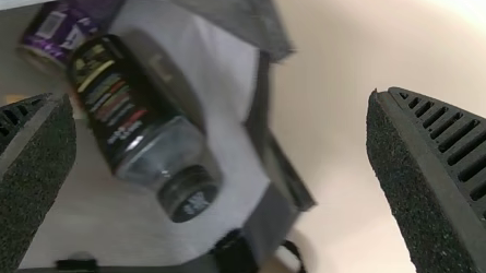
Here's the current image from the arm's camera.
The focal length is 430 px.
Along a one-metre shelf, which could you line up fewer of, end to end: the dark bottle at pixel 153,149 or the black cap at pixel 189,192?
The dark bottle.
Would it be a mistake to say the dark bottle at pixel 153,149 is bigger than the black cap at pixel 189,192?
No.
